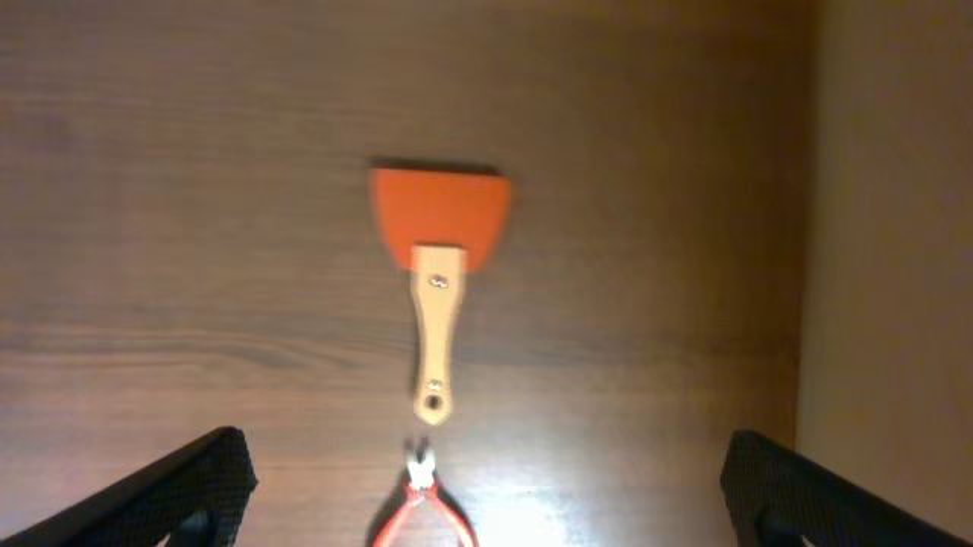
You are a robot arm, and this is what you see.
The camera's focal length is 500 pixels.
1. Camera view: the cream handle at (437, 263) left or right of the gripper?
left
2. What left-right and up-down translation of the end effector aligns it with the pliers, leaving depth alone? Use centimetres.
4.7 left and 22.2 down
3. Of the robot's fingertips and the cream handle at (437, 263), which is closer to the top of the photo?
the cream handle at (437, 263)
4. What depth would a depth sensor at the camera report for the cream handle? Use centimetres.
35.3
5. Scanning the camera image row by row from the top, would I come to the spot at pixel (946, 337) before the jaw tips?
yes
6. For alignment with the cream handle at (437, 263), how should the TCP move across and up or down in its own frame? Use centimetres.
3.4 left and 7.0 down
